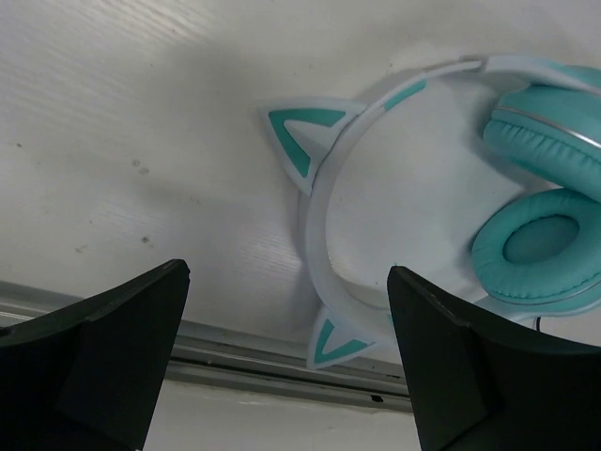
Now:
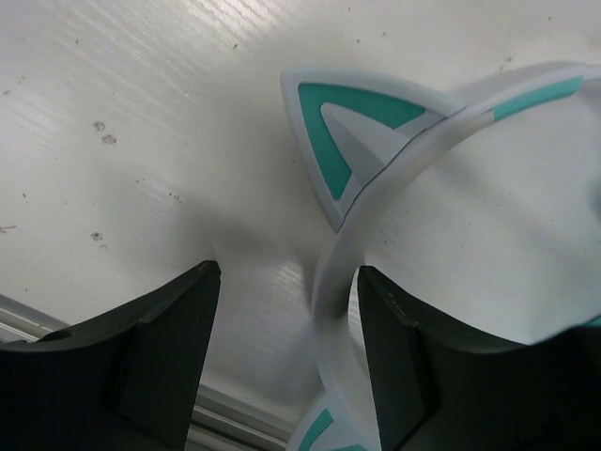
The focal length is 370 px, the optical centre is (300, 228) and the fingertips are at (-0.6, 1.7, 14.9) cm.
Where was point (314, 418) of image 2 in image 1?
[320, 328]
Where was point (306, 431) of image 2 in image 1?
[317, 338]
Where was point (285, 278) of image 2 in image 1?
[280, 238]
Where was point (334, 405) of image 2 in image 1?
[332, 313]
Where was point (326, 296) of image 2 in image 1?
[310, 243]
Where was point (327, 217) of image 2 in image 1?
[300, 190]
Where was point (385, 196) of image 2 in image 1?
[334, 170]
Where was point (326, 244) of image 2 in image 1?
[303, 208]
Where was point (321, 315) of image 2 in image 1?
[312, 259]
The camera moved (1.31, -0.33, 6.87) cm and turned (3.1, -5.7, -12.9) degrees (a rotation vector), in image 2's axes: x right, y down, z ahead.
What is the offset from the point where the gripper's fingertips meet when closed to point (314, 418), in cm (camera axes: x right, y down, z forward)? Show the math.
Same point in image 1: (320, 328)
Lens distortion: small
Corrected for the turn = (320, 328) rotated by (-3.1, 5.7, 12.9) degrees = (332, 357)
Disparity in y = 357 - 418 = -61 px
Pixels from centre = 357 - 228 = 129 px
Depth = (focal length * move down - pixels from centre * move ahead) / disparity = (370 * (-0.33) - 129 * 6.87) / (-61) = (-122.1 - 886.23) / (-61) = -1008.33 / (-61) = 16.5 cm
Right of the camera = (x - centre x) * depth / focal length = (314 - 300) * 16.5 / 370 = 0.6 cm
Down from the camera = (y - centre y) * depth / focal length = (418 - 228) * 16.5 / 370 = 8.5 cm
Offset = (right, down, depth) - fingertips = (0.6, 8.5, 16.5) - (-0.6, 1.7, 14.9) = (1.2, 6.8, 1.6) cm
Between the fingers? no
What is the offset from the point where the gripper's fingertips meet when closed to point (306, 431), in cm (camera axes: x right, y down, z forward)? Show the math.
Same point in image 1: (317, 338)
Lens distortion: small
Corrected for the turn = (317, 338) rotated by (-3.1, 5.7, 12.9) degrees = (326, 366)
Disparity in y = 366 - 431 = -65 px
Pixels from centre = 366 - 228 = 138 px
Depth = (focal length * move down - pixels from centre * move ahead) / disparity = (370 * (-0.33) - 138 * 6.87) / (-65) = (-122.1 - 948.06) / (-65) = -1070.16 / (-65) = 16.5 cm
Right of the camera = (x - centre x) * depth / focal length = (306 - 300) * 16.5 / 370 = 0.3 cm
Down from the camera = (y - centre y) * depth / focal length = (431 - 228) * 16.5 / 370 = 9.1 cm
Offset = (right, down, depth) - fingertips = (0.3, 9.1, 16.5) - (-0.6, 1.7, 14.9) = (0.9, 7.4, 1.6) cm
Between the fingers? no
